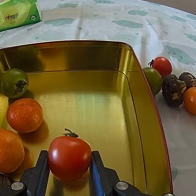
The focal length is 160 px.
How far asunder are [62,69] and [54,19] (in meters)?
0.206

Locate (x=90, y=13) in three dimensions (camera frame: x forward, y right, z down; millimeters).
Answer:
(373, -10, -215)

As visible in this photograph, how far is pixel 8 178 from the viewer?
0.109 metres

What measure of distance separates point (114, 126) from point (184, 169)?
9.3 centimetres

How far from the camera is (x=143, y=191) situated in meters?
0.126

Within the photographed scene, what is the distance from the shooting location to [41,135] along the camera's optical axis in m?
0.157

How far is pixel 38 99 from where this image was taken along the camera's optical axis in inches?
7.30

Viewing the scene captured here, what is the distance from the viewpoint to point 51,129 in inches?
6.39

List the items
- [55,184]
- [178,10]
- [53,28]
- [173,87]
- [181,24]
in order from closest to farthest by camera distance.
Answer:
[55,184]
[173,87]
[53,28]
[181,24]
[178,10]

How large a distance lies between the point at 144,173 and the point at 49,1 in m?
0.536

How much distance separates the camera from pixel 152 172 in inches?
4.80

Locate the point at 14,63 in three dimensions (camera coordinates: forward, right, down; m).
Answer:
(0.191, -0.109, -0.049)

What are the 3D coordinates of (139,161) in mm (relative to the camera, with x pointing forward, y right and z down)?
(146, 42, 61)

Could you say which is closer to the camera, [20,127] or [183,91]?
[20,127]

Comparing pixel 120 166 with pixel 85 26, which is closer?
pixel 120 166

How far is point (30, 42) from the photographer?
27.5cm

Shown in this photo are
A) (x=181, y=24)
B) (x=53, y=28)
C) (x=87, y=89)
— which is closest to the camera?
(x=87, y=89)

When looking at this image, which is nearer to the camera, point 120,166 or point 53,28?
point 120,166

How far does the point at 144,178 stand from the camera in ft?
0.441

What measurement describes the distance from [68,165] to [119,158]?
0.219 feet

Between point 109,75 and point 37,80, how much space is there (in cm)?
9.8

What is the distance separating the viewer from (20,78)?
0.169 meters

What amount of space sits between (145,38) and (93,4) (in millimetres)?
233
